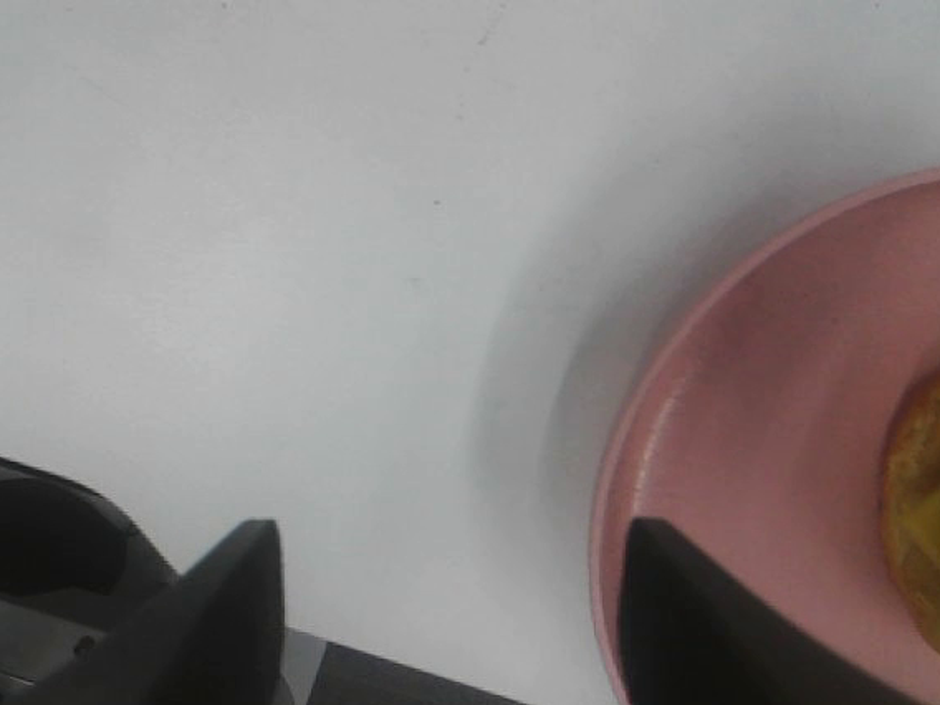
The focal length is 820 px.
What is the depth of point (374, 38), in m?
0.245
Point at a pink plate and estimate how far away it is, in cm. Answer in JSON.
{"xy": [745, 416], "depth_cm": 25.3}
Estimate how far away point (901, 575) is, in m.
0.254
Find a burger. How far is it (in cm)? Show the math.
Position in the image: (930, 515)
Endpoints: (928, 378), (928, 641)
Size in pixels = 641 - 378 = 263 px
Physical size: about 7.9 cm
Distance from the camera = focal length * physical size / size in pixels = 820 * 7.9 / 263 = 24.6 cm
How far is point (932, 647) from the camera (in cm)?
26.1
